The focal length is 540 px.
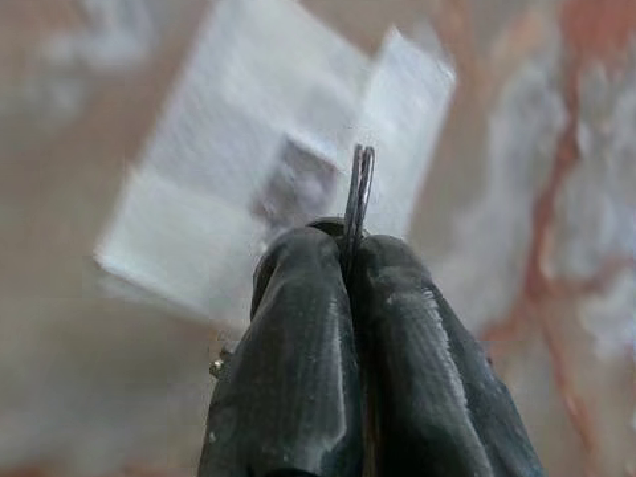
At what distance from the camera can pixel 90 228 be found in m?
0.128

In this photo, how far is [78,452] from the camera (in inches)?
5.55

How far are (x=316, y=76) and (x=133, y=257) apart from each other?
0.070 metres

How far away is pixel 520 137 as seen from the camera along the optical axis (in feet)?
0.645

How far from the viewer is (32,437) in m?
0.133

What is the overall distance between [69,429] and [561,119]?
198 millimetres

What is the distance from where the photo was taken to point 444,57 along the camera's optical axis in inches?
6.64

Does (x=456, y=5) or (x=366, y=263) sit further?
(x=456, y=5)

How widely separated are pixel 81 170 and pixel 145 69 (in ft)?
0.094

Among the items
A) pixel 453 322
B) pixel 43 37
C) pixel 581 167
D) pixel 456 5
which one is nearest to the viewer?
pixel 453 322

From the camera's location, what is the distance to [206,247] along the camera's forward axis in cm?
14.4

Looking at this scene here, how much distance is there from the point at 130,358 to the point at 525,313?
161 mm

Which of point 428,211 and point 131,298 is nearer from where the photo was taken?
point 131,298

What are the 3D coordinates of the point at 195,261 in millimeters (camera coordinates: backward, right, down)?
(-144, -34, 6)

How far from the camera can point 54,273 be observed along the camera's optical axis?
0.413 ft

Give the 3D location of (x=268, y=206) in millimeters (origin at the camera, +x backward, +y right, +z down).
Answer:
(-151, -14, -9)

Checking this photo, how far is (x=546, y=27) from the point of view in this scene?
0.624 feet

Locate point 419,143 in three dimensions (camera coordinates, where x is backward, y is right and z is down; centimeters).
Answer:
(-17.2, 3.2, -3.0)

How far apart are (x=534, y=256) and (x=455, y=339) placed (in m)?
0.170

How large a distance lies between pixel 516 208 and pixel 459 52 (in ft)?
0.218

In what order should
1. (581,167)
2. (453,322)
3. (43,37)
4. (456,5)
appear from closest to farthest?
(453,322), (43,37), (456,5), (581,167)

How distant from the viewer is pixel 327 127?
0.154 metres

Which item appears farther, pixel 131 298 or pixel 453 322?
pixel 131 298
